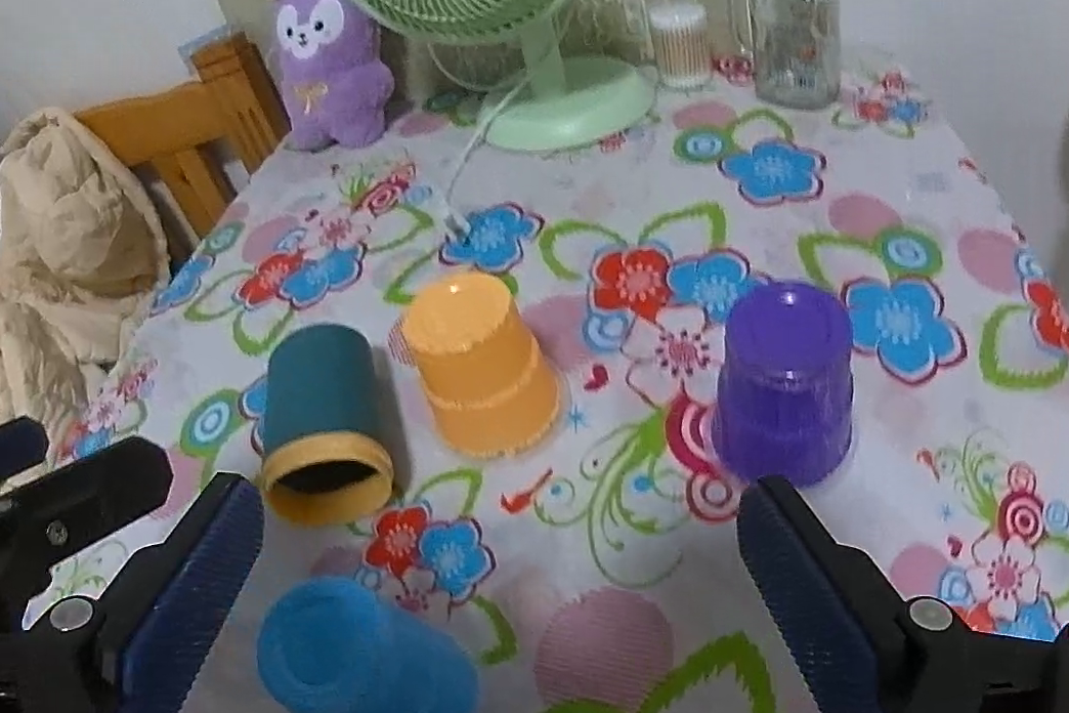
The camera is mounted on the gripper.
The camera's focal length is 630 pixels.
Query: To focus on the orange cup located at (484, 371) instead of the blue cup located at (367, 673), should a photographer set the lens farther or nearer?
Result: farther
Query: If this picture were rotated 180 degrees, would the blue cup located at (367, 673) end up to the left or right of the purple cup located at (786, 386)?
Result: right
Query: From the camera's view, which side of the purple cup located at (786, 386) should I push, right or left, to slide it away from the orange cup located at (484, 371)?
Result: left
